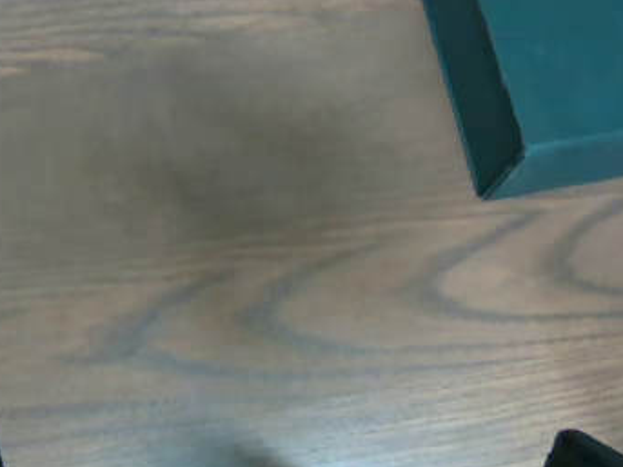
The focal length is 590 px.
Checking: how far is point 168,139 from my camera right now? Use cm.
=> 42.0 centimeters.
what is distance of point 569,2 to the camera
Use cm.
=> 37.0 centimeters.
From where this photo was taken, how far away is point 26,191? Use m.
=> 0.402 meters.
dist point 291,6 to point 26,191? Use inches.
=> 9.5 inches.
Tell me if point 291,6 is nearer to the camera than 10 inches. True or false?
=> False.
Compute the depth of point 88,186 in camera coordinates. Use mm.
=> 406 millimeters.
